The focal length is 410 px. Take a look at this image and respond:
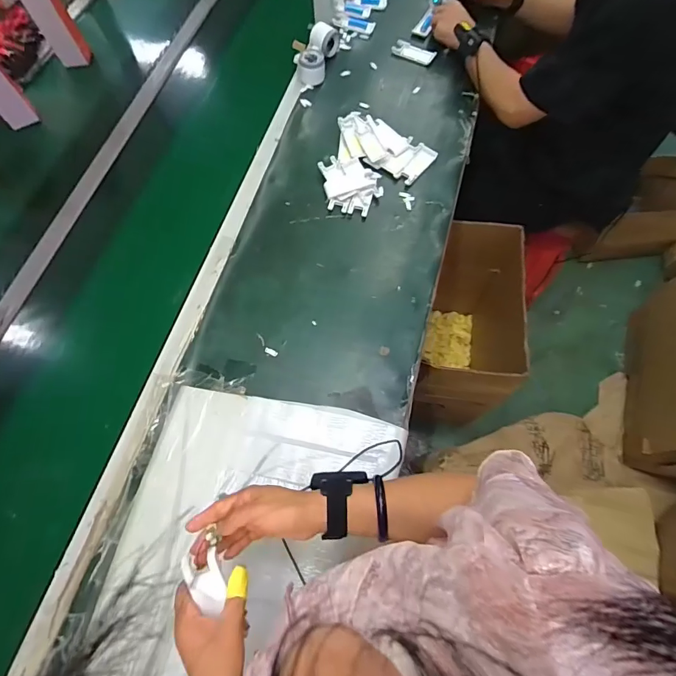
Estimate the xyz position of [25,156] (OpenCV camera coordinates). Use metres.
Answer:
(-0.720, -0.419, 0.954)

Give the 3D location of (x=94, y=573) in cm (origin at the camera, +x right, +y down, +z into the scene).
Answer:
(-36.0, 34.8, 61.1)

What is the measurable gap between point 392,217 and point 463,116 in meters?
0.311

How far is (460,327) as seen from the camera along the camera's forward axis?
1472 millimetres

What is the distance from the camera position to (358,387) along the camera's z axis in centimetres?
70.6

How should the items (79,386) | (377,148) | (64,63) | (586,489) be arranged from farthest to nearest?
(586,489), (64,63), (377,148), (79,386)

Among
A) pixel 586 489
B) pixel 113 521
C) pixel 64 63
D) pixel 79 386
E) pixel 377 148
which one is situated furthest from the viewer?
pixel 586 489

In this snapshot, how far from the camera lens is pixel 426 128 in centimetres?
90.8

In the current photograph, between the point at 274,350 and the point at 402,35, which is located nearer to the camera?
the point at 274,350

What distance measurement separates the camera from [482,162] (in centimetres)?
116.6

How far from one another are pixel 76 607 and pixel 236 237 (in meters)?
0.653

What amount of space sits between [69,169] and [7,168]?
0.436 ft

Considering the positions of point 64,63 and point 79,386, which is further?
point 64,63

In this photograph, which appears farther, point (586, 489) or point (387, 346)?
point (586, 489)

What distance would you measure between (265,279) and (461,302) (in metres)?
0.855

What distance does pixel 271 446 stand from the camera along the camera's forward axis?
26.59 inches

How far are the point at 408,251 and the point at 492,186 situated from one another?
0.497 metres

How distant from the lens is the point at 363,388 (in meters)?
0.704

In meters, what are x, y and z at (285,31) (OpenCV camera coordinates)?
(-0.131, -0.768, 1.038)

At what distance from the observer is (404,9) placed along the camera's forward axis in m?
1.058

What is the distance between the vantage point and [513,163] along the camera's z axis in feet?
3.456

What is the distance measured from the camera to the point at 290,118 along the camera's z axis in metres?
0.938

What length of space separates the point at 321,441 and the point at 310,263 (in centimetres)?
34.3
